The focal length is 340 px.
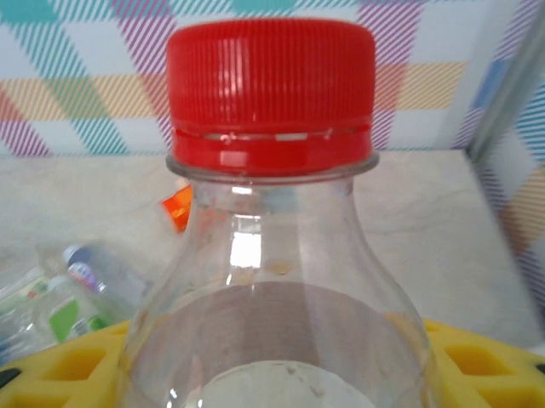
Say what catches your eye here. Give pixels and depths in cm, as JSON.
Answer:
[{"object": "red-capped bottle", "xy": [270, 255], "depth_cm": 6.3}]

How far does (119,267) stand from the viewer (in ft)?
1.711

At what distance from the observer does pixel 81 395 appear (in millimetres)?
56

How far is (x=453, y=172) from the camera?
59.1 centimetres

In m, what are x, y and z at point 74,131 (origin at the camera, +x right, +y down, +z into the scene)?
(-0.387, -0.148, 0.663)

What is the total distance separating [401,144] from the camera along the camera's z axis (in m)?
0.644

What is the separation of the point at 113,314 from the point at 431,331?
1.504 ft

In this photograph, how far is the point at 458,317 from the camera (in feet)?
1.434

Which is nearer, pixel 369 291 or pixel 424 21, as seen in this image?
pixel 369 291

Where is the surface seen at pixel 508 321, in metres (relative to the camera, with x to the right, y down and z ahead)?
(0.311, 0.151, 0.429)

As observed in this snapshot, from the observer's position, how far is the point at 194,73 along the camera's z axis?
2.16 inches

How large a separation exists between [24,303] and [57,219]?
0.605 ft

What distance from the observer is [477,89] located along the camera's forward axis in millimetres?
547

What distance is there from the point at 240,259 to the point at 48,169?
75.8 cm

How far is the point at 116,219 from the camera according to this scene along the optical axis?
22.84 inches

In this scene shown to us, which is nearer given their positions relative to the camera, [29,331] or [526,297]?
[29,331]

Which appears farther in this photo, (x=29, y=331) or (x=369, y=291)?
(x=29, y=331)

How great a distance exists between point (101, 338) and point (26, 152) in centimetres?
81.5
